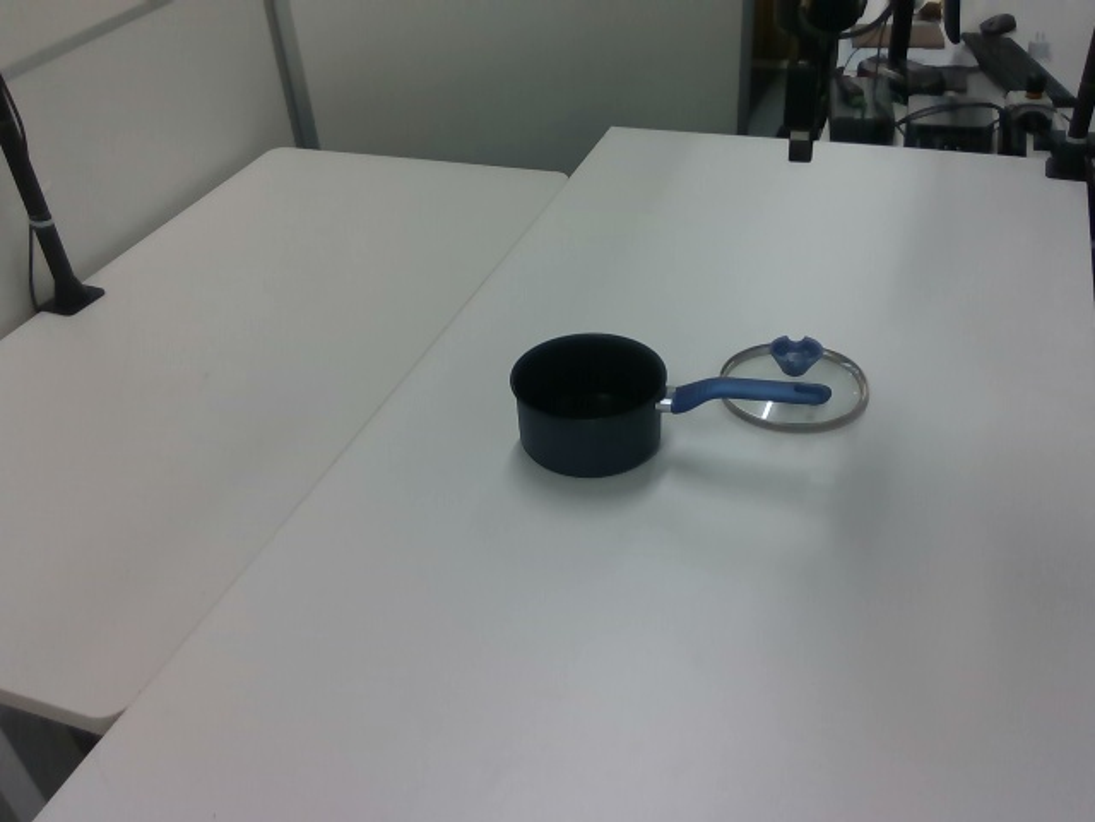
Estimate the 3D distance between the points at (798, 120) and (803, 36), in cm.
7.2
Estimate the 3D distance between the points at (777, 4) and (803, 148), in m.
0.129
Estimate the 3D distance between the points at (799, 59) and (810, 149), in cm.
8.5
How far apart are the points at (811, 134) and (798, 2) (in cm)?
11.8
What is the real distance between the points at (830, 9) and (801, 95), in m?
0.074
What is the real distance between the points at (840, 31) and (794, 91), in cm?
6.5
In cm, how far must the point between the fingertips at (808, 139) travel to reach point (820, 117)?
4.4
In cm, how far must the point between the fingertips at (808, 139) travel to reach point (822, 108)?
4.6
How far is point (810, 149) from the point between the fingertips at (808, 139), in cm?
5.2
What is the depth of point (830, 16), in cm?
90.9
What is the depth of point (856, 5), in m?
0.917
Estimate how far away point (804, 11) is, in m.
0.910
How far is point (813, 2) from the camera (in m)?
0.903
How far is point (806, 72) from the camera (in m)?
0.913
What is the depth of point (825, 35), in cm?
91.9
